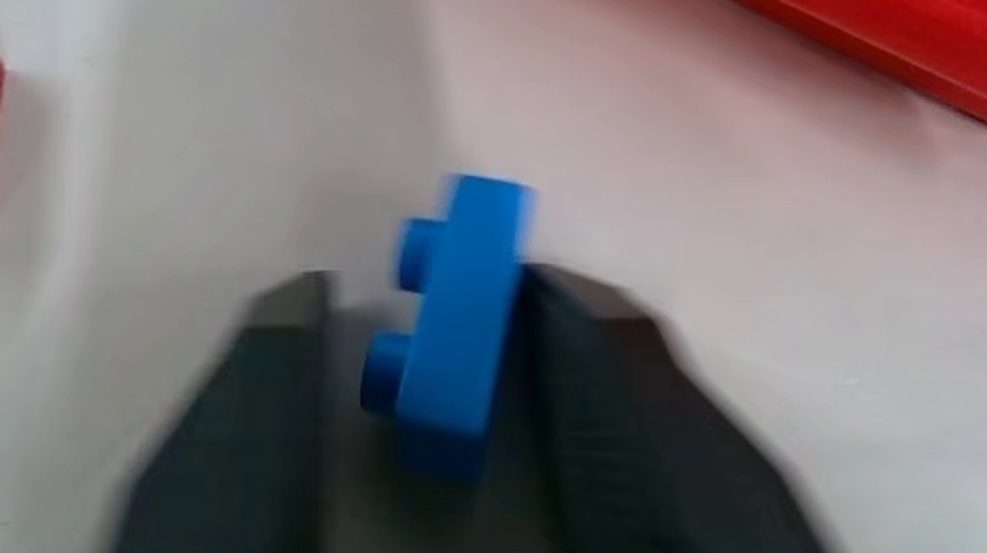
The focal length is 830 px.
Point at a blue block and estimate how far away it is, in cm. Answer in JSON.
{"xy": [428, 378], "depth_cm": 8.1}
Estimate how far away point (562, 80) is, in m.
0.127
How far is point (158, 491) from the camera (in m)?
0.066
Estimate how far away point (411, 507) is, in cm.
9.3
